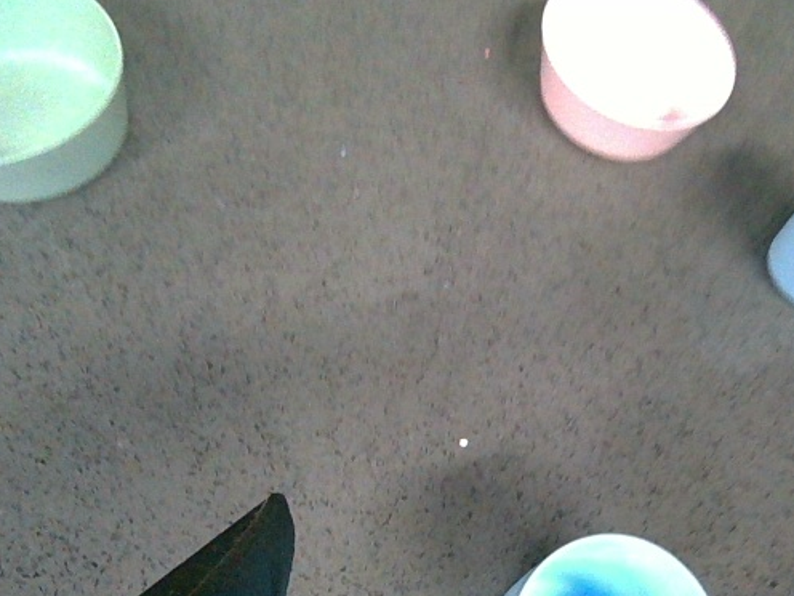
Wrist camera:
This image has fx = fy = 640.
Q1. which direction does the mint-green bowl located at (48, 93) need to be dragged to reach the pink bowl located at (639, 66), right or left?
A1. Right.

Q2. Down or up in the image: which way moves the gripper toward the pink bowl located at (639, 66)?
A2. Up.

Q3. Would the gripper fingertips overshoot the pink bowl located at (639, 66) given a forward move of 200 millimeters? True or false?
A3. False.

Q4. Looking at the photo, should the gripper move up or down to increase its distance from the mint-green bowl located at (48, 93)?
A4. Down.

